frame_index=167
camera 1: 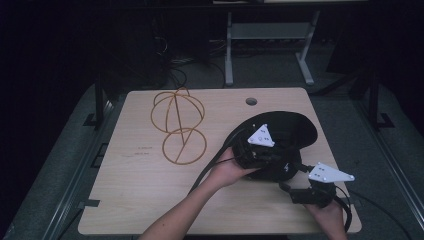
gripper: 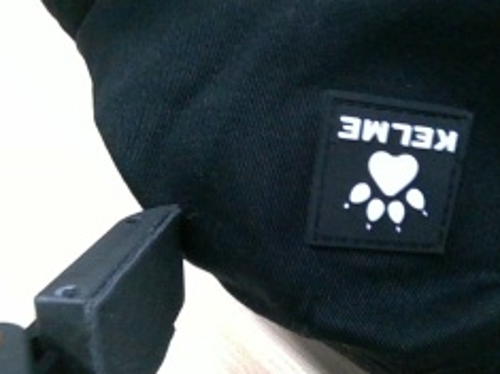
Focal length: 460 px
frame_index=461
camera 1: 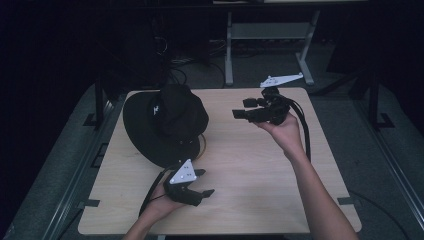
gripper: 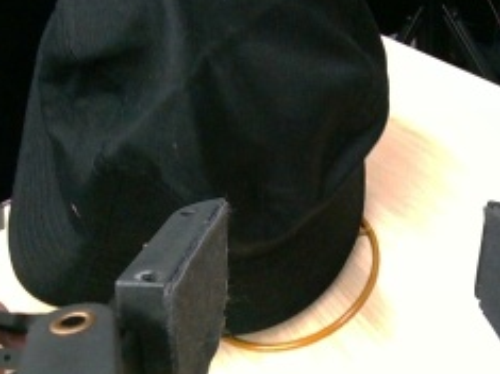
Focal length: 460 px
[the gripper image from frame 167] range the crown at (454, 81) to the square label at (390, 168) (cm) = 1.9
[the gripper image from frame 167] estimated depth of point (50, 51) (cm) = 35.0
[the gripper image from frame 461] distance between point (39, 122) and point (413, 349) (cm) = 27.9
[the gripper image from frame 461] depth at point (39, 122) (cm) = 29.5
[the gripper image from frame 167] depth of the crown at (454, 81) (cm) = 7.8
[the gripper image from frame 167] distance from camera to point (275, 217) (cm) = 8.5
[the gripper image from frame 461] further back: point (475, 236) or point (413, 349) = point (475, 236)
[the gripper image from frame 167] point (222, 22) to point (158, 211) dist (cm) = 3.8
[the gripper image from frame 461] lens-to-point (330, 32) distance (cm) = 22.1
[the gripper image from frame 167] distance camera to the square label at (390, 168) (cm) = 7.9
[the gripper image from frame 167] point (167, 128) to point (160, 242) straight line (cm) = 2.2
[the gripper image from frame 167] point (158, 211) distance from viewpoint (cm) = 9.4
